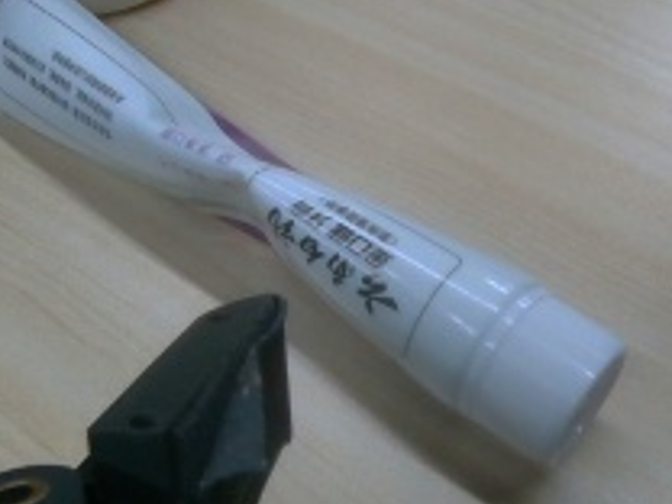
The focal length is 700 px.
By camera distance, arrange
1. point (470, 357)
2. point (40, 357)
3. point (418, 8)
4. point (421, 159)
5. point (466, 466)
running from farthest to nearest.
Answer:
point (418, 8) → point (421, 159) → point (40, 357) → point (466, 466) → point (470, 357)

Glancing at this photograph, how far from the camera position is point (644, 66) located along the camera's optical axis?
0.20 meters

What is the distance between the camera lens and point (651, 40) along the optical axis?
0.689 ft

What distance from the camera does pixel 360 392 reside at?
15.5cm

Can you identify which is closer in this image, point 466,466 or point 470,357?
point 470,357

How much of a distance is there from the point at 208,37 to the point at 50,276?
3.67 inches

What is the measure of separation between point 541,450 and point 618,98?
122 mm

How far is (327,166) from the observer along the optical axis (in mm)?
195

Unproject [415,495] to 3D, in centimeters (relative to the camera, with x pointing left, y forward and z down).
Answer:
(-1.6, 13.9, 4.9)

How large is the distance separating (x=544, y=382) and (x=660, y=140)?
105mm

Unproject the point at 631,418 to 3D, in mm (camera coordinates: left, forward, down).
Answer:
(-63, 141, 36)

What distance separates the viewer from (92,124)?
0.17 meters

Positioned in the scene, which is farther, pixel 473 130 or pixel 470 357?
pixel 473 130

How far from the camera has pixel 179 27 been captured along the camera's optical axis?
9.40 inches

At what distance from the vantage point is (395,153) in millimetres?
195

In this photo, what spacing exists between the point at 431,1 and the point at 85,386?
156 mm

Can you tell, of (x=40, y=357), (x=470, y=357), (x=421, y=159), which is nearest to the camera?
(x=470, y=357)

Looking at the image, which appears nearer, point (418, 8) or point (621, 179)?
point (621, 179)

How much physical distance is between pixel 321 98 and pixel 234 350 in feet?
0.46

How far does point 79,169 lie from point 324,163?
6.6 cm

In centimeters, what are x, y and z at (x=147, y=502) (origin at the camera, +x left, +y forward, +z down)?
(1.7, 6.9, 2.4)

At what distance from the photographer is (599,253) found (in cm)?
16.7

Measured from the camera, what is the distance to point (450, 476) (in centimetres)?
14.1
